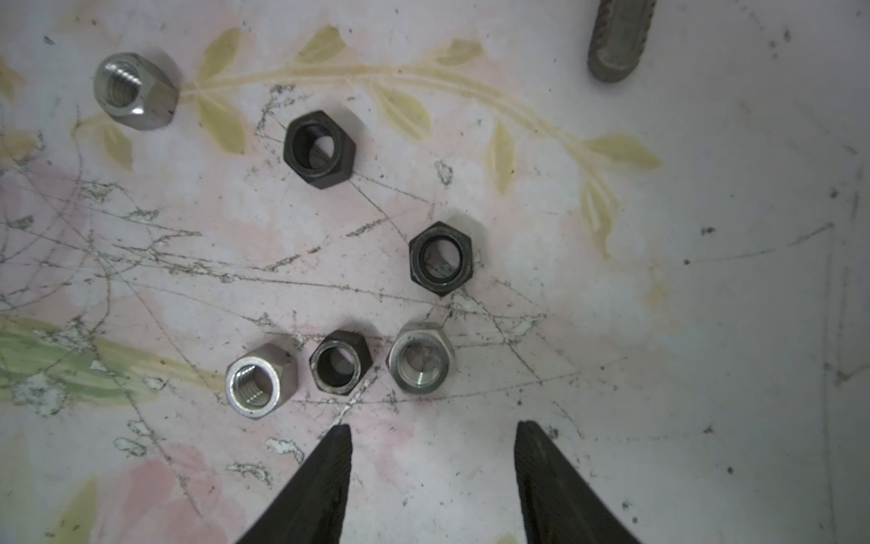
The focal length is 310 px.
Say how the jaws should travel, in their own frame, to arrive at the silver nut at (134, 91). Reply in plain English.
To touch the silver nut at (134, 91), the robot must shift its gripper 4.9 inches left, 3.6 inches up and 3.1 inches forward.

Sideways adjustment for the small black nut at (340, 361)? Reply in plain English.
Laterally, the small black nut at (340, 361) lies away from the gripper tips by 1.5 inches left.

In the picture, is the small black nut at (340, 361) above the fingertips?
Yes.

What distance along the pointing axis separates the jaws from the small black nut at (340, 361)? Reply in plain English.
Moving straight along its axis, the tool tip reaches the level of the small black nut at (340, 361) after 1.4 inches.

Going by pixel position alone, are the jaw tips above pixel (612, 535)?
Yes.

